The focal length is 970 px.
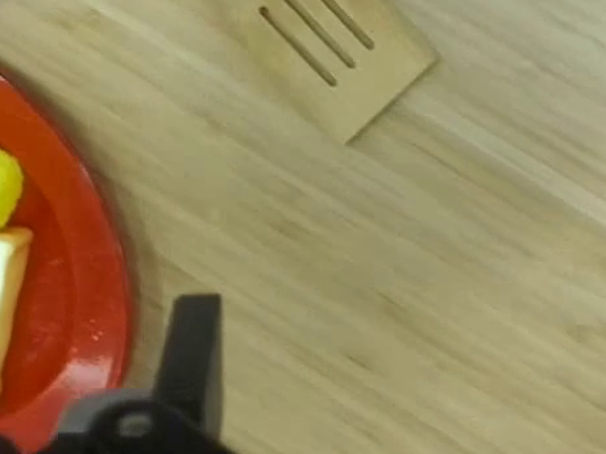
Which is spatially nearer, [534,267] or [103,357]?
[534,267]

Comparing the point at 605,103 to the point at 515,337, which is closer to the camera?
the point at 605,103

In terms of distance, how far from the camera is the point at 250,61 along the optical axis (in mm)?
429

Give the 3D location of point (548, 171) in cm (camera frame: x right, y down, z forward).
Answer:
(10.4, -2.4, 40.9)

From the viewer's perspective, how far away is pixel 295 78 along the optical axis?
42.3cm

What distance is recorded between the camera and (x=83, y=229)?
0.463 meters

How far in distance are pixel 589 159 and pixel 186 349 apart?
0.301m

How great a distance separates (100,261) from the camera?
0.466 meters

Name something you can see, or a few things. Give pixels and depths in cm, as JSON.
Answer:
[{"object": "plate", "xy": [67, 303], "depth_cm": 49.7}]

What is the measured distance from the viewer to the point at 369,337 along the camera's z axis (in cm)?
46.4

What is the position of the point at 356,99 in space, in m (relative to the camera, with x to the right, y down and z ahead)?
(0.023, -0.056, 0.419)

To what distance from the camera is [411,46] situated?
403mm

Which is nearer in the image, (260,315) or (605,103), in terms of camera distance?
(605,103)

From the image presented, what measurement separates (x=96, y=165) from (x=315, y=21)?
13.5cm

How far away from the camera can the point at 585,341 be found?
0.432 metres

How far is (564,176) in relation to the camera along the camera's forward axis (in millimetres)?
407

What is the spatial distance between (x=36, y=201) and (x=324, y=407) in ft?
0.579

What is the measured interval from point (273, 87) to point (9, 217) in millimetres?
157
